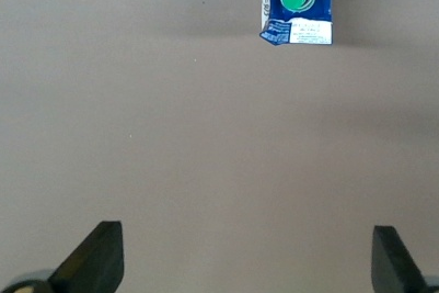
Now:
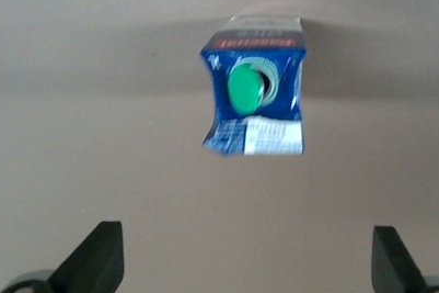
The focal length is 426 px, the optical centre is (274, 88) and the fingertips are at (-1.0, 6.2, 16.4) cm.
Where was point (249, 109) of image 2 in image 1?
[295, 8]
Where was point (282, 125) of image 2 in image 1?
[317, 25]
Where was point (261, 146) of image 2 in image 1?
[301, 39]
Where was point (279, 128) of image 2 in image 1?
[315, 27]
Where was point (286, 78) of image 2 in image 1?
out of view
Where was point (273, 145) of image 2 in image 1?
[310, 38]
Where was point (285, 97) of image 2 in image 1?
[320, 4]
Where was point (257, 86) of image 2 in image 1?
out of view
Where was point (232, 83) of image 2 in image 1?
out of view
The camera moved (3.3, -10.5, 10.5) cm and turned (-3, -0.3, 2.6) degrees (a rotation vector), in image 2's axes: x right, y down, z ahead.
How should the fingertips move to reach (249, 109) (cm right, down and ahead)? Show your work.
In image 1: (295, 8)
Lens distortion: small
Without the rotation = (295, 8) rotated by (3, 0.3, -2.6) degrees = (293, -16)
Disparity in y = -16 − 109 = -125 px
Pixels from centre = -16 − 88 = -104 px
Depth = (focal length × move down − pixels from centre × move ahead) ÷ disparity = (426 × (-10.5) − (-104) × 10.5) ÷ (-125) = (-4473 − (-1092)) ÷ (-125) = -3381 ÷ (-125) = 27.0 cm
Right of the camera = (x − centre x) × depth ÷ focal length = (249 − 274) × 27.0 ÷ 426 = -1.6 cm
Down from the camera = (y − centre y) × depth ÷ focal length = (109 − 88) × 27.0 ÷ 426 = 1.3 cm
From the fingertips = (right, down, depth) − fingertips = (-1.6, 1.3, 27.0) − (-1.0, 6.2, 16.4) = (-0.6, -4.9, 10.6) cm
Would closing now pinch that exact spot? no
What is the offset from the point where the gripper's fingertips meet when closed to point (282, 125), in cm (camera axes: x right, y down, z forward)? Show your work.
In image 1: (317, 25)
Lens distortion: small
Without the rotation = (317, 25) rotated by (3, 0.3, -2.6) degrees = (316, 0)
Disparity in y = 0 − 125 = -125 px
Pixels from centre = 0 − 88 = -88 px
Depth = (focal length × move down − pixels from centre × move ahead) ÷ disparity = (426 × (-10.5) − (-88) × 10.5) ÷ (-125) = (-4473 − (-924)) ÷ (-125) = -3549 ÷ (-125) = 28.4 cm
Right of the camera = (x − centre x) × depth ÷ focal length = (282 − 274) × 28.4 ÷ 426 = 0.5 cm
Down from the camera = (y − centre y) × depth ÷ focal length = (125 − 88) × 28.4 ÷ 426 = 2.5 cm
From the fingertips = (right, down, depth) − fingertips = (0.5, 2.5, 28.4) − (-1.0, 6.2, 16.4) = (1.5, -3.7, 12.0) cm
Would closing now pinch that exact spot? no
